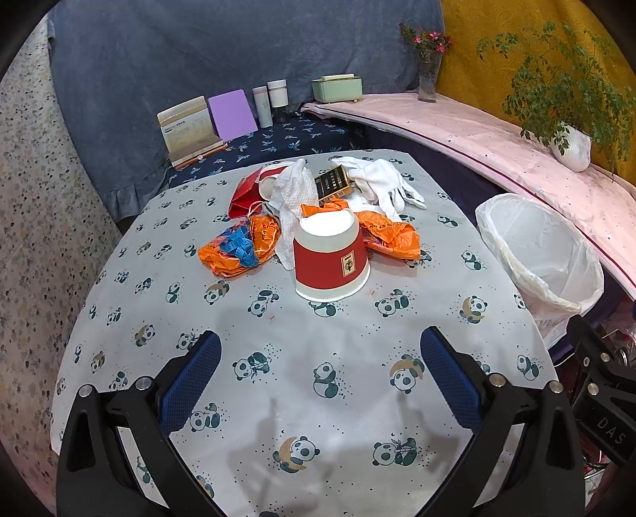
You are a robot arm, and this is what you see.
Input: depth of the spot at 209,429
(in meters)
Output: 0.161 meters
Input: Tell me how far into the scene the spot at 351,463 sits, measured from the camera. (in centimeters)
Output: 13.8 centimeters
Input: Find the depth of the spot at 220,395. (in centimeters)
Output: 18.6 centimeters
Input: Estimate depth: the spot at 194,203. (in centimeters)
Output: 45.7 centimeters
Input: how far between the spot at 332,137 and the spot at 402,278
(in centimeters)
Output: 68.1 centimeters
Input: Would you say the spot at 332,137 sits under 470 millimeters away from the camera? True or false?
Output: false
